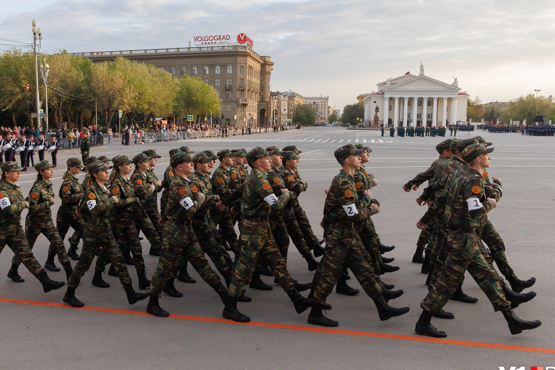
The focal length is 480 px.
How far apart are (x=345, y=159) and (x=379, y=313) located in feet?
5.79

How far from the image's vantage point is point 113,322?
215 inches

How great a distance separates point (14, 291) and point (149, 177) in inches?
99.0

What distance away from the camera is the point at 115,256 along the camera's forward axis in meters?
5.90

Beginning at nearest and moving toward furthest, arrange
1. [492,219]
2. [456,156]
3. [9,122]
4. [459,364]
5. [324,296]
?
[459,364], [324,296], [456,156], [492,219], [9,122]

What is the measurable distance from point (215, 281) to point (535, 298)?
13.4 ft

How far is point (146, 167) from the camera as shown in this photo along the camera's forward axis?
748cm

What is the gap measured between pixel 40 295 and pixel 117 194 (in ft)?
5.50

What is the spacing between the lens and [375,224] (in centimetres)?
1043

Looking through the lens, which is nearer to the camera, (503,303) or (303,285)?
(503,303)

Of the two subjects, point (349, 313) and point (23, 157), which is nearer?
point (349, 313)

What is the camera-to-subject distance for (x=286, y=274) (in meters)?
5.54

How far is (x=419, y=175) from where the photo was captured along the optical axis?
25.8ft

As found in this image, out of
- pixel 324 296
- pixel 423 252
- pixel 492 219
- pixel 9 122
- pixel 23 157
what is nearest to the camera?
pixel 324 296

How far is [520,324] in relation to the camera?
4918 millimetres

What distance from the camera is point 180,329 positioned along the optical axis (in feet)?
17.3

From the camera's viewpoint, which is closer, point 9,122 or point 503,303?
point 503,303

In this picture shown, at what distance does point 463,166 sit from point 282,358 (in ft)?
9.63

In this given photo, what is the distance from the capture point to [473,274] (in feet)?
16.4

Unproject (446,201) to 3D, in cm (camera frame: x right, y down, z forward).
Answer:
(196, 19, 557)

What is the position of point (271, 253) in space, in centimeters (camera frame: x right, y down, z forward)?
(-7, 80, 555)

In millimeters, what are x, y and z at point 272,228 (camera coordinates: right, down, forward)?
(-77, 606, 6606)

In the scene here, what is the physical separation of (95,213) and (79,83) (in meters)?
51.3
